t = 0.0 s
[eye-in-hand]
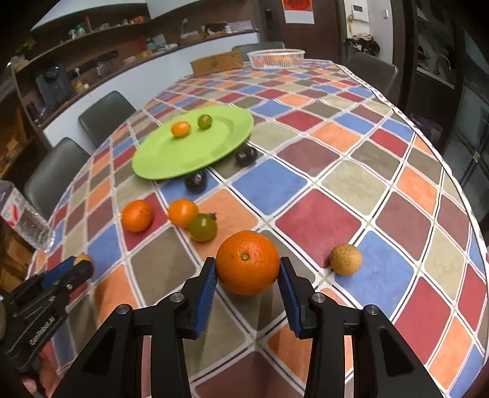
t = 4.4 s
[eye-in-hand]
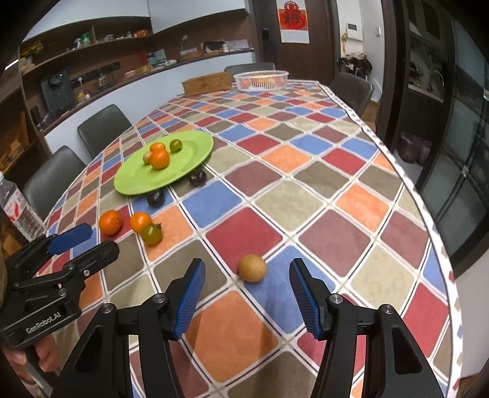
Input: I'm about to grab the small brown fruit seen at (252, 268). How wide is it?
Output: Approx. 1.1 inches
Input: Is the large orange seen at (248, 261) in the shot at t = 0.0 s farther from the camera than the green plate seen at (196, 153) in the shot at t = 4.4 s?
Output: No
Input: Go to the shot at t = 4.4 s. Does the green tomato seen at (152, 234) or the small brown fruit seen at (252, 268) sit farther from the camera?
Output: The green tomato
